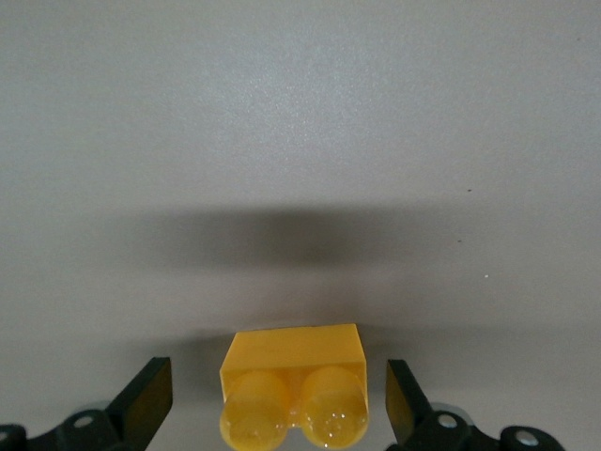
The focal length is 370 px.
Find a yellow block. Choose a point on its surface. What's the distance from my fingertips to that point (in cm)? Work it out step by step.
Where the fingertips would meet: at (280, 367), depth ≈ 16.4 cm
Yellow block: at (295, 376), depth ≈ 15.4 cm
Forward = object depth - fingertip depth = 15.4 - 16.4 = -1.0 cm
Right of the fingertips ≈ 0.7 cm
Down from the fingertips ≈ 0.0 cm
Distance = √(forward² + right² + down²) = √((-1.0)² + 0.7² + 0.0²) = 1.2 cm
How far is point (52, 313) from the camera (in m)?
0.182
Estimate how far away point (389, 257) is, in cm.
17.9
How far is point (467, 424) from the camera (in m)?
0.104
